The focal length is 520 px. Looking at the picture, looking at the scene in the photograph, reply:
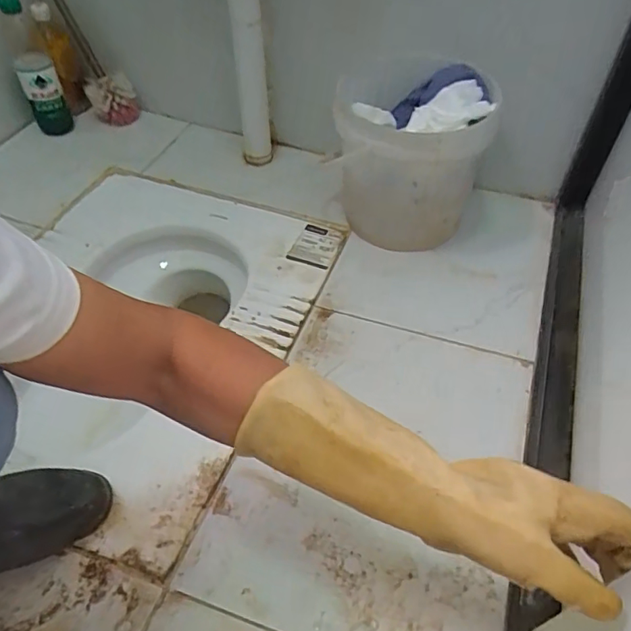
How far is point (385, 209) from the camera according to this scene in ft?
2.800

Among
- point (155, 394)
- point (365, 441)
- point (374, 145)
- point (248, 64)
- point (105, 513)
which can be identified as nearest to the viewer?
point (365, 441)

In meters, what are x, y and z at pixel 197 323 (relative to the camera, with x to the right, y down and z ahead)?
(-0.082, 0.006, 0.369)

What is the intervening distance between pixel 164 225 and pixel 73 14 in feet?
1.651

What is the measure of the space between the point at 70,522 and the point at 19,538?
0.151ft

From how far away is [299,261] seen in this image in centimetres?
87.3

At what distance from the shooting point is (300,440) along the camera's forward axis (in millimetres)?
327

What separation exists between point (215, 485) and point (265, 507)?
6.6cm

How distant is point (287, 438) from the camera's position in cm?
33.1

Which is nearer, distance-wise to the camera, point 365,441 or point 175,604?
point 365,441

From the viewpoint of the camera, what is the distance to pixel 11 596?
1.683 ft

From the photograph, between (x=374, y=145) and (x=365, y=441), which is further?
(x=374, y=145)

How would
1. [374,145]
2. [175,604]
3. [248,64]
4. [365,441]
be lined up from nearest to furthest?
[365,441] → [175,604] → [374,145] → [248,64]

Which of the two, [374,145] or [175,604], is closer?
[175,604]

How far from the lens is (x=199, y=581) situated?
52.0 centimetres

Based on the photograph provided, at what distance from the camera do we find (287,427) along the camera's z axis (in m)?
0.329

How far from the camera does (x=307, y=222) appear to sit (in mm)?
950

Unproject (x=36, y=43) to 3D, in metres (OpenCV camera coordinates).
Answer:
(-0.544, -0.531, 1.063)

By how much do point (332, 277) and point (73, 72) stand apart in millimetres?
734

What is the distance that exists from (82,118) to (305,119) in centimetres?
50.1

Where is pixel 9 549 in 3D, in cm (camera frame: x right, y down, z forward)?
(-30.3, 23.3, 52.3)

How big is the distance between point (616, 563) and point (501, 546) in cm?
9.6

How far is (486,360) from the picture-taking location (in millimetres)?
728
